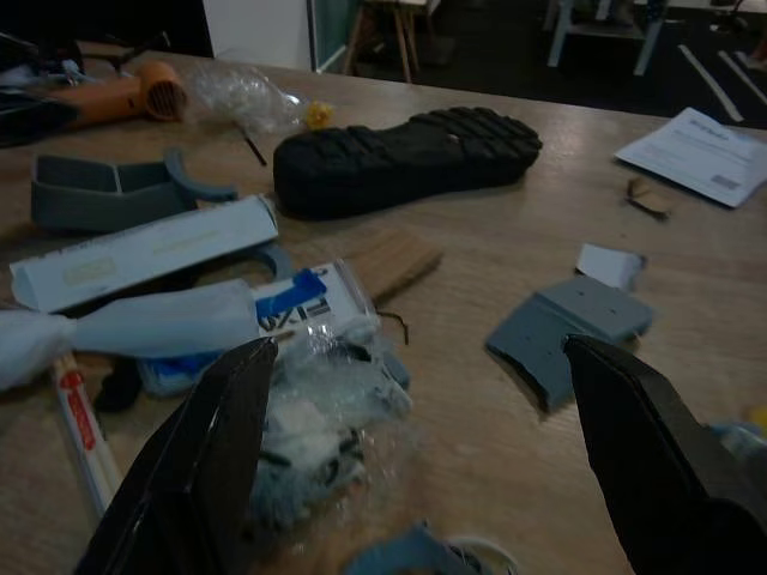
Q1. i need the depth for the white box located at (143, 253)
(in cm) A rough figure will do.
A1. About 26 cm.

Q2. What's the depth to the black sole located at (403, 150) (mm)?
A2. About 317 mm from the camera.

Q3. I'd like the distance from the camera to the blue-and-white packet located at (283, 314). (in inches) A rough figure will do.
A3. Estimated at 9 in.

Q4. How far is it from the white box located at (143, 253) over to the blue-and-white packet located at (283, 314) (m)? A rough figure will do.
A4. Best guess: 0.09 m.

